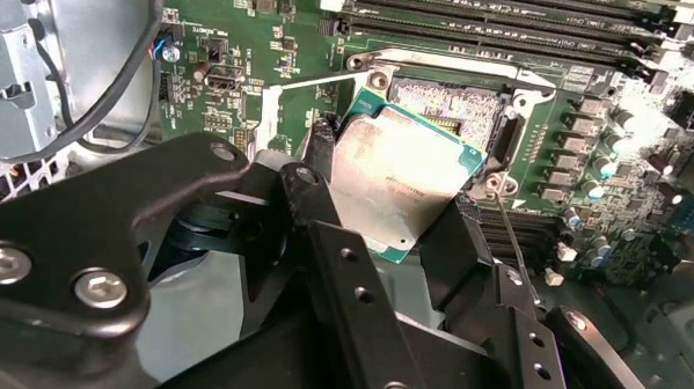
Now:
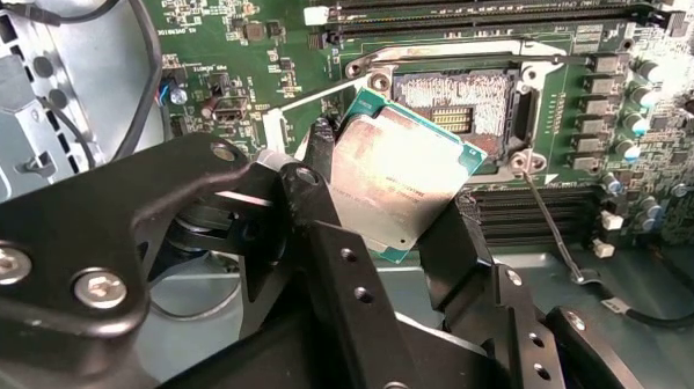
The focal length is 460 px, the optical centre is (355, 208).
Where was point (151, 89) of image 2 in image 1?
[146, 41]
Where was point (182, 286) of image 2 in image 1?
hidden
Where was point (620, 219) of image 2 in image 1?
[574, 252]
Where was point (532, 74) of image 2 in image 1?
[522, 102]
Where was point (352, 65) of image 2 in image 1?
[355, 58]
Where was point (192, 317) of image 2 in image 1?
hidden
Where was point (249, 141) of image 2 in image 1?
[235, 114]
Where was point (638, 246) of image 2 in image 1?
[583, 280]
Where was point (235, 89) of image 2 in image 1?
[232, 58]
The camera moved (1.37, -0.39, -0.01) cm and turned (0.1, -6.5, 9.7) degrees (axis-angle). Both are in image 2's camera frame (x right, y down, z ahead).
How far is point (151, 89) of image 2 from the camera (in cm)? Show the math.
Same point in image 1: (146, 41)
Lens distortion: small
Corrected for the turn = (146, 41) rotated by (-0.1, 6.5, -9.7) degrees = (183, 81)
Disparity in x = 183 - 151 = 32 px
Pixels from centre = 183 - 355 = -172 px
Depth = (focal length * move right - pixels from centre * move ahead) / disparity = (460 * 1.37 - (-172) * (-0.01)) / 32 = (630.2 - 1.72) / 32 = 628.48 / 32 = 19.6 cm
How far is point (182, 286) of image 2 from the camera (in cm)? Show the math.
Same point in image 1: hidden, so can't triangulate
Estimated depth ~ 27.8 cm
